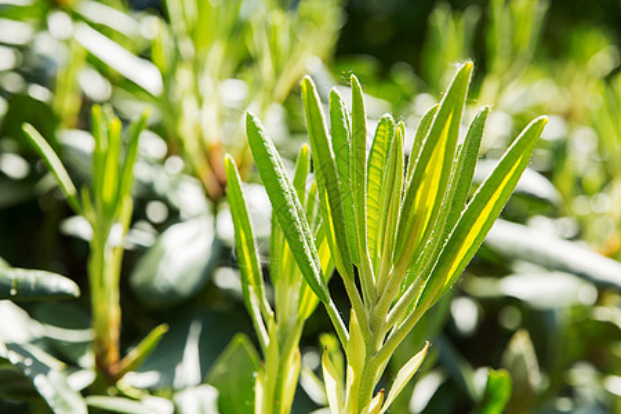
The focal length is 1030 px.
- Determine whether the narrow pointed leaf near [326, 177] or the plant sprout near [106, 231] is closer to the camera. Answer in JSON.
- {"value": "narrow pointed leaf"}
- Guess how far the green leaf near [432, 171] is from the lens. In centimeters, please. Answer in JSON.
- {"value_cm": 28.6}
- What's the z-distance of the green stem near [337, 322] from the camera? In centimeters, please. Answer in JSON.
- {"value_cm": 30.5}
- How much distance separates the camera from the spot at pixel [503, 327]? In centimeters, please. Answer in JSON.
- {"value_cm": 52.6}
